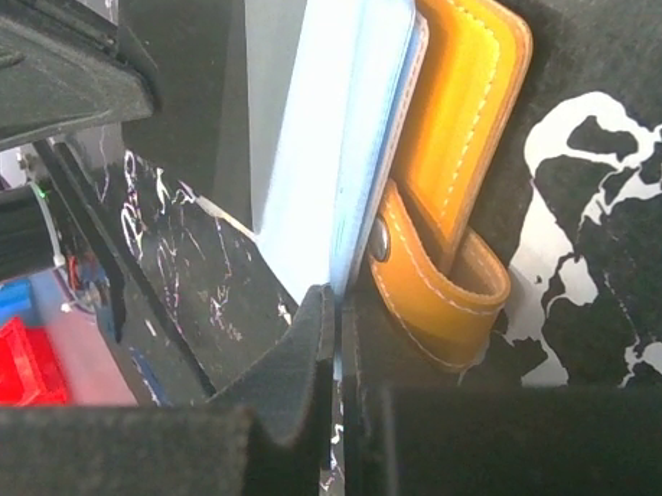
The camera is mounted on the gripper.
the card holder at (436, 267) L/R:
right
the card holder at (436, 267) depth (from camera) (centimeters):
11.4
